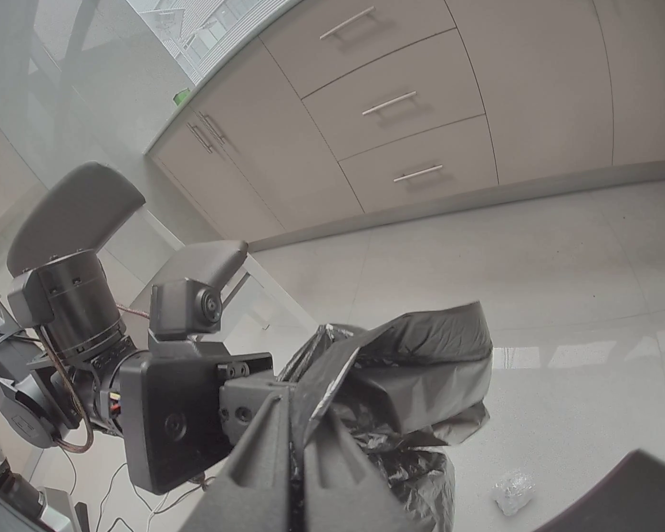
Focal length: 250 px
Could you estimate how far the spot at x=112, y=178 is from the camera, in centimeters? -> 45.3 centimeters
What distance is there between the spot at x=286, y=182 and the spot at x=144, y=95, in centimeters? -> 92.5 centimeters
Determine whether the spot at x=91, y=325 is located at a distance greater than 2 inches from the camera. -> Yes
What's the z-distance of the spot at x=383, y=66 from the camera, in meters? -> 0.508 meters
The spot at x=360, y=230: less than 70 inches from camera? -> Yes
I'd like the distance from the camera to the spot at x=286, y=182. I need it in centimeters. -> 87.3 centimeters
